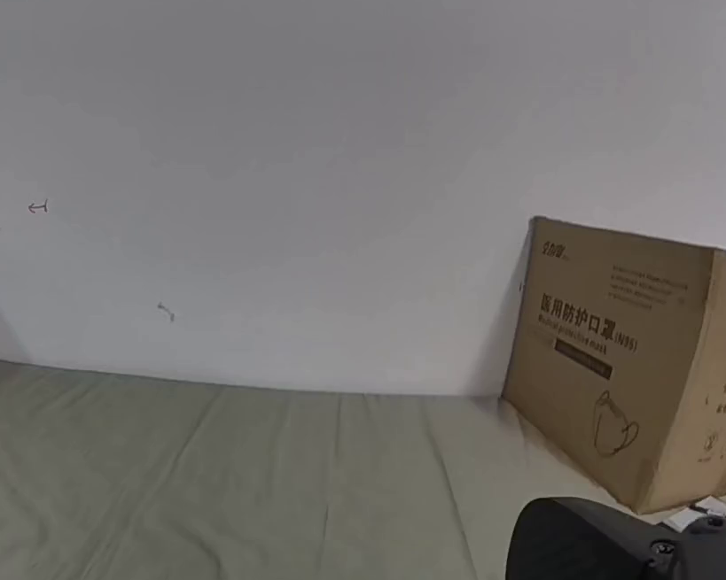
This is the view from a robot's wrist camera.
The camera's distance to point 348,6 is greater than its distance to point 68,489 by 44.9 cm.
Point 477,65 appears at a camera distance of 118.9 cm.
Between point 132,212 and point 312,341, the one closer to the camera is point 132,212.
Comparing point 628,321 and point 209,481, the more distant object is point 628,321.
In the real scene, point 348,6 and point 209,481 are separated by 105.7 cm, point to point.
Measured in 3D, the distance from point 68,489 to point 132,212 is 64.9 cm.
